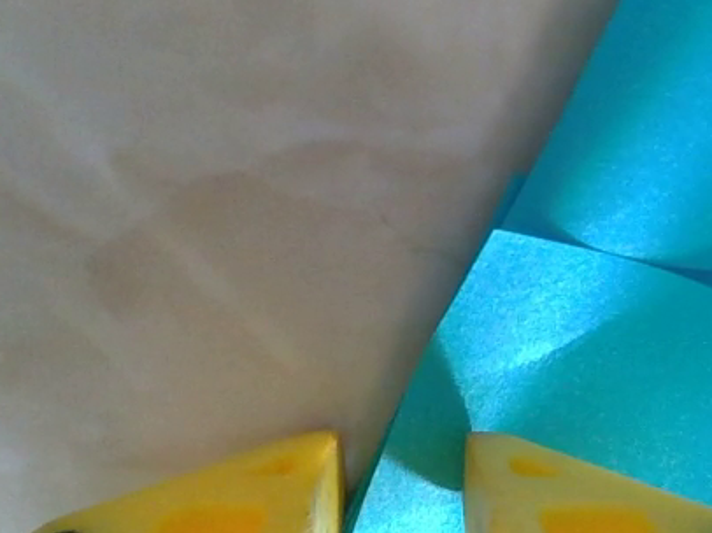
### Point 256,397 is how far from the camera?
Looks like 9.0 cm.

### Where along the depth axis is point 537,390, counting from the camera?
I'd estimate 9.3 cm.

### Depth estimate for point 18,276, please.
Roughly 7.9 cm from the viewpoint.

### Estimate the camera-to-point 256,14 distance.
Estimated at 7.1 cm.

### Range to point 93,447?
Maybe 8.9 cm.

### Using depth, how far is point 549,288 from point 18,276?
6.2 cm

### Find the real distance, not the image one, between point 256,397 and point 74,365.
The distance is about 2.2 cm.

